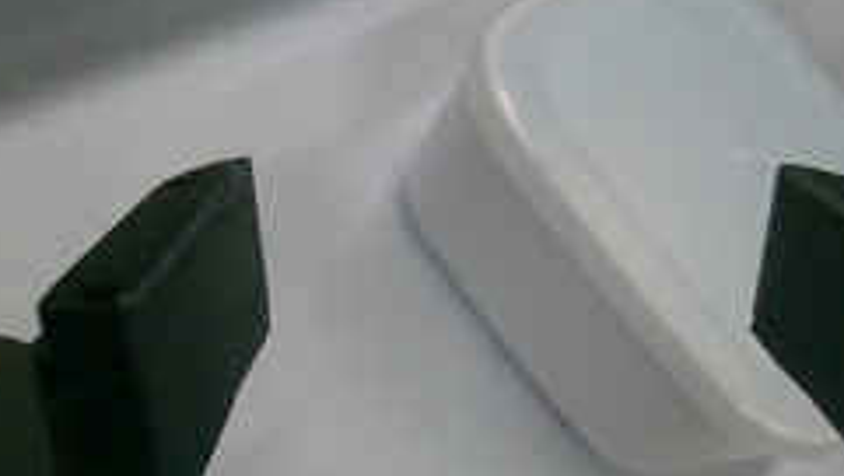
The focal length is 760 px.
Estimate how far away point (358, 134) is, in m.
0.223
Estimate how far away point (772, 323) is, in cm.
10.4
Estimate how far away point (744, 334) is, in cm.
16.3
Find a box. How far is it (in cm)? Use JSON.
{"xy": [667, 145], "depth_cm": 18.0}
